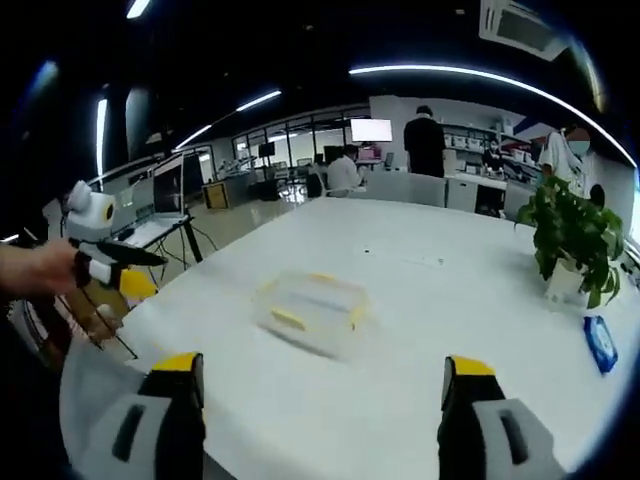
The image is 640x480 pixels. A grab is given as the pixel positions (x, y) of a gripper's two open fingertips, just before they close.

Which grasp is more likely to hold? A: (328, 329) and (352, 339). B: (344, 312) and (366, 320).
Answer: B

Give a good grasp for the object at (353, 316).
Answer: [[344, 316], [365, 321]]

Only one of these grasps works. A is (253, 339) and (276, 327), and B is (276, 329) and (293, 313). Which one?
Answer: B

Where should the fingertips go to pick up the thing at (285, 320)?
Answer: [[280, 332], [295, 313]]

